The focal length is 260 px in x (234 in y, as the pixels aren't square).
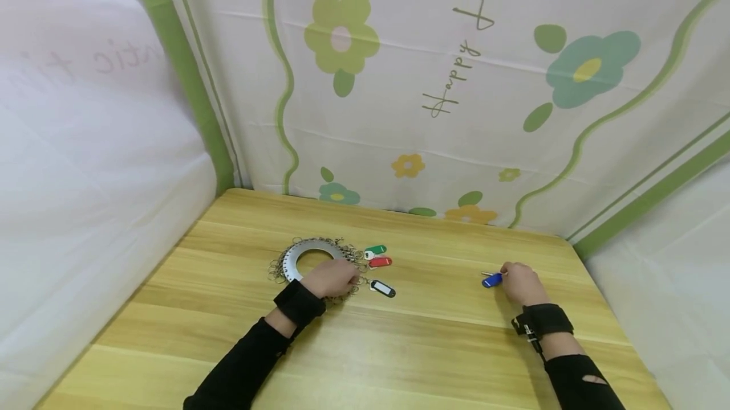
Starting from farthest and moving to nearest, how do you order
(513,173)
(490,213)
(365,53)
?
(490,213), (513,173), (365,53)

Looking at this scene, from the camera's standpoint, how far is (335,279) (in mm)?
455

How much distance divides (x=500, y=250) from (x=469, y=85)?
0.473 metres

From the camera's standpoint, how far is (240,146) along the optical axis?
0.678 m

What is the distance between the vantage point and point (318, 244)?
2.037ft

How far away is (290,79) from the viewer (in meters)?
0.512

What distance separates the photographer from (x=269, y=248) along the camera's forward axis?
0.616 m

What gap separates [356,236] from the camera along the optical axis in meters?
0.670

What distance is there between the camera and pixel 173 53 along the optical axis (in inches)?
17.79

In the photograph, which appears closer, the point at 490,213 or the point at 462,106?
the point at 462,106

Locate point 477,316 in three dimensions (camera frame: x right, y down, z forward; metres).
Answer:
(0.232, 0.257, 0.550)

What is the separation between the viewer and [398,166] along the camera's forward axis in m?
0.642

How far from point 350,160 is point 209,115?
1.065 feet

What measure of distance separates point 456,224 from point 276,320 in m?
0.551

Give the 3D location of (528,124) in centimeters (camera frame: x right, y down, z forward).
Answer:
(32.0, -17.7, 52.0)

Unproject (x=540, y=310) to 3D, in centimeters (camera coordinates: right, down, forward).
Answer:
(29.8, 20.0, 45.1)

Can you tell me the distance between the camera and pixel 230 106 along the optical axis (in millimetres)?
589

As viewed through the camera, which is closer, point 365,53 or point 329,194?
point 365,53

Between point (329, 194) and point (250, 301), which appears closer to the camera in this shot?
point (250, 301)

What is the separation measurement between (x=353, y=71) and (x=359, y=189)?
32.6 cm

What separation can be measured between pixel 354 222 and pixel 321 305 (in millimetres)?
313

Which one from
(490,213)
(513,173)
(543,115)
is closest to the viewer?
(543,115)

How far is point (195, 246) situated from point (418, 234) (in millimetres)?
537
